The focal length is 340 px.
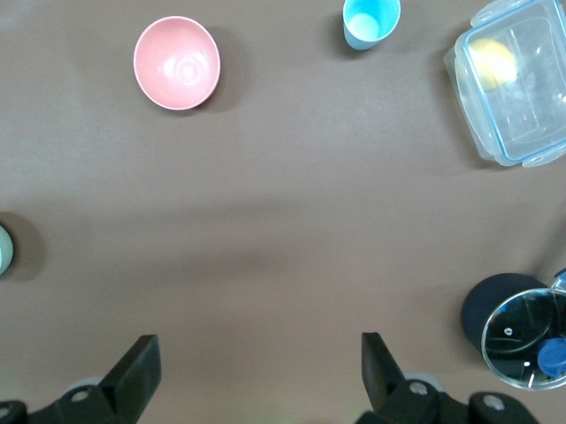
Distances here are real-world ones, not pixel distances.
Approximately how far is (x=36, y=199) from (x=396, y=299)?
2.270 ft

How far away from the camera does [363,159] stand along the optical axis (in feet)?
1.90

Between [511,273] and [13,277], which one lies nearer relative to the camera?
[511,273]

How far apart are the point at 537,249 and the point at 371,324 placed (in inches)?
12.35

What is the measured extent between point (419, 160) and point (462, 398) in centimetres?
46.4

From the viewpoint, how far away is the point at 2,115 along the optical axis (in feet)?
2.00

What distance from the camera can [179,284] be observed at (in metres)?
0.64

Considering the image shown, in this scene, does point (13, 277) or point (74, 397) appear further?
point (13, 277)

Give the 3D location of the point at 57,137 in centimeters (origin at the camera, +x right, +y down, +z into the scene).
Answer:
(-40.9, -13.7, 61.0)

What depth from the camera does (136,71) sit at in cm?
52.2

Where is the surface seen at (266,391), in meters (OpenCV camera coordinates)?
(-0.037, 0.353, 0.673)

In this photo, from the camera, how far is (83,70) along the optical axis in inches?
22.97

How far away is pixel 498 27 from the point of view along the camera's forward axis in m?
0.51

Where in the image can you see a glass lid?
(523, 336)

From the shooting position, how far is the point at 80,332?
67.4 cm

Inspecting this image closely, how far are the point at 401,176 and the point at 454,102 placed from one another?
14.5cm

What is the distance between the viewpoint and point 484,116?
1.706ft

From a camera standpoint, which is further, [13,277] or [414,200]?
[13,277]
